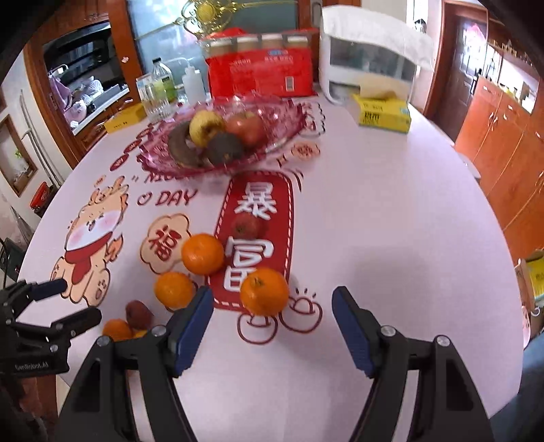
[request] Depth difference? pixel (206, 91) vs. pixel (366, 208). Tell me briefly.
[reply] Just about 319 millimetres.
[request] Is distance camera to pixel (375, 190) smaller than 400 millimetres? Write 1 for yes and 0 for no.
[reply] 1
[request] Is pixel (328, 174) nearer to the point the photo was taken from than pixel (253, 220)? Write 1 for yes and 0 for no.
[reply] 0
[request] If I'm looking through this camera, how far away is pixel (370, 331)? Answer in a sentence.
[reply] I'd say 71 millimetres.
[request] Guess how far pixel (119, 217) is from the lens. Tell me briefly.
[reply] About 279 millimetres from the camera.
